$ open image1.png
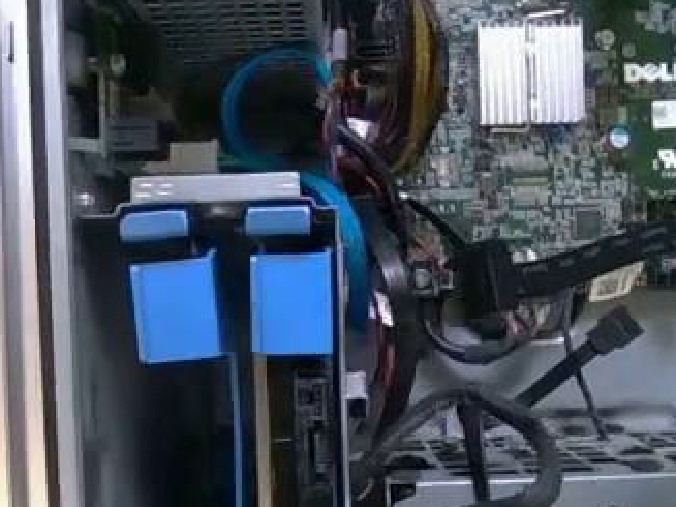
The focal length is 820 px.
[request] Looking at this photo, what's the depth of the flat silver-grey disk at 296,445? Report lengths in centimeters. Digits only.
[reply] 21.6
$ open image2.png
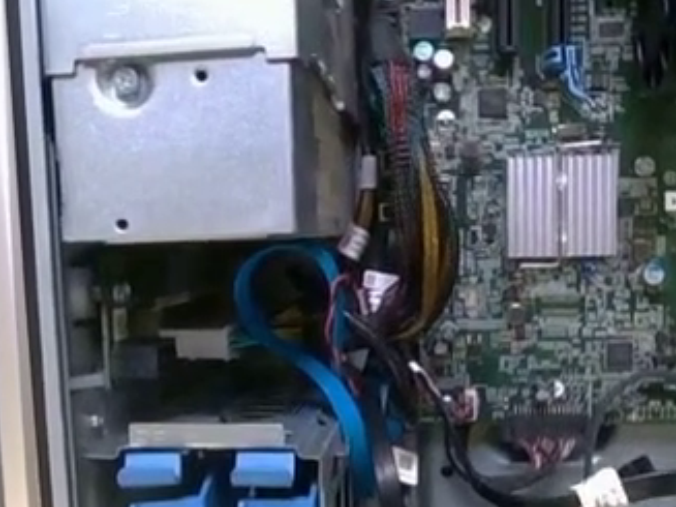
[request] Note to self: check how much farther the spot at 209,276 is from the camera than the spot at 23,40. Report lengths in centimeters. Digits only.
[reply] 8.9
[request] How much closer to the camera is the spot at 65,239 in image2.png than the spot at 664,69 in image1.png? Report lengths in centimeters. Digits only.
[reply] 14.1
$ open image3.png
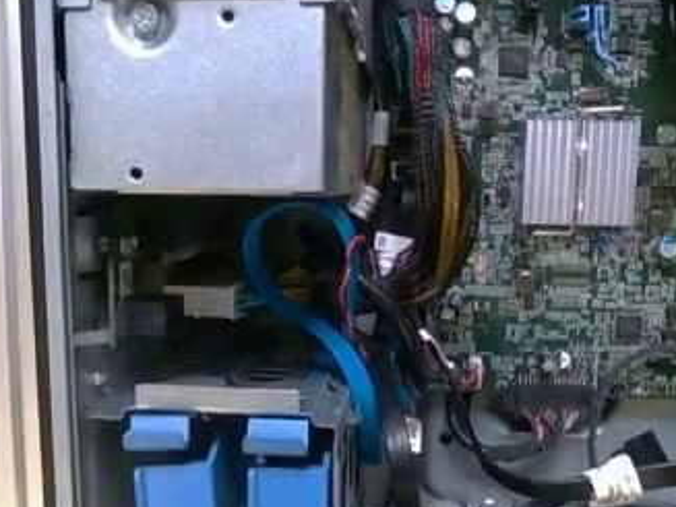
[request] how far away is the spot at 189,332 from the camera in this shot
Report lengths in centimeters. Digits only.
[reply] 26.9
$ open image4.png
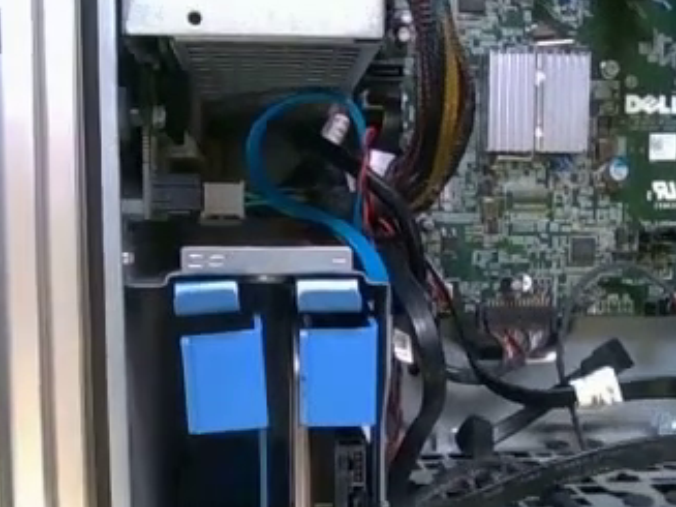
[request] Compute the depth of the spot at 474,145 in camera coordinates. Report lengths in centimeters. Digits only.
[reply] 35.3
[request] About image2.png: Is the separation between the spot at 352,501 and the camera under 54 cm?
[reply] Yes
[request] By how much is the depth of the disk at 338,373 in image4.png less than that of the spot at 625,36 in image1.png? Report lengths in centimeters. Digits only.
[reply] 14.1
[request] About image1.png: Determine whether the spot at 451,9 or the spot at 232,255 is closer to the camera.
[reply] spot at 232,255
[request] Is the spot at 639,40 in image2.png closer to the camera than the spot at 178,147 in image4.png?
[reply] No
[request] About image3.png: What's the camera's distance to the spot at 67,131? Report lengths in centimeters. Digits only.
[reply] 20.3
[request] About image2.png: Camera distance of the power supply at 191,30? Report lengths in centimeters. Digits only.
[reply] 20.7
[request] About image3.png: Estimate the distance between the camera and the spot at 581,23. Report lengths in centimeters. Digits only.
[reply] 31.5
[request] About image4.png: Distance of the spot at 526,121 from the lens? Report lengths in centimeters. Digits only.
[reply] 34.8
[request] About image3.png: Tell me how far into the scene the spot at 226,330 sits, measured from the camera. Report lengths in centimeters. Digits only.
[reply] 27.5
